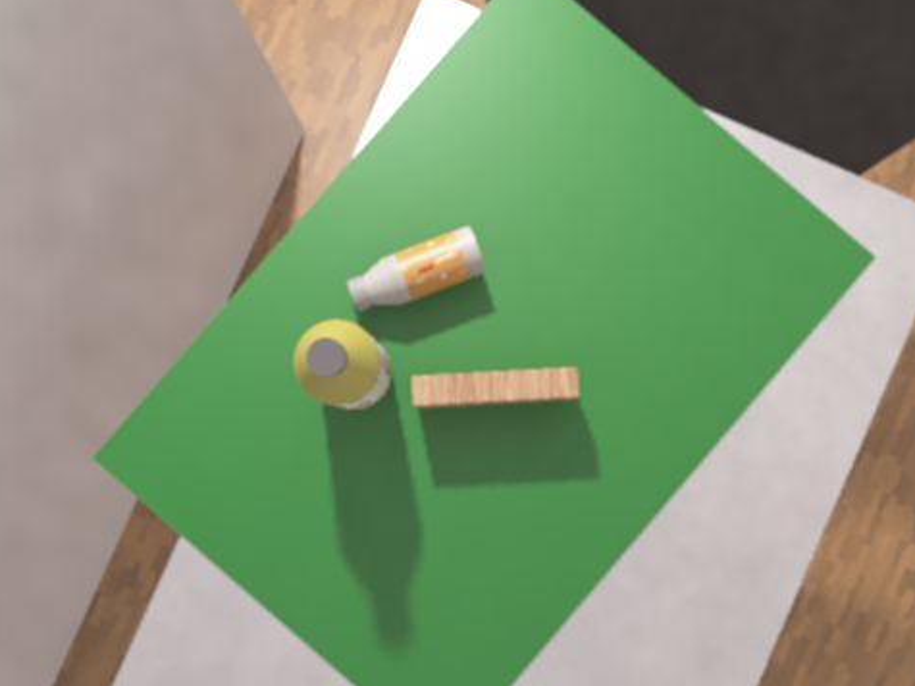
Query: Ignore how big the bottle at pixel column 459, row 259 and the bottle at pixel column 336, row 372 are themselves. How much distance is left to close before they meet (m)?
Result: About 0.021 m.
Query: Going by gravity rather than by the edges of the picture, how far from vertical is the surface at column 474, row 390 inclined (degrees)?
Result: About 90°.
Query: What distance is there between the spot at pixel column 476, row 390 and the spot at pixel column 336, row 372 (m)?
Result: About 0.155 m.
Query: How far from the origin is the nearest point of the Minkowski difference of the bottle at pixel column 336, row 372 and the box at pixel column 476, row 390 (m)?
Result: About 0.024 m.
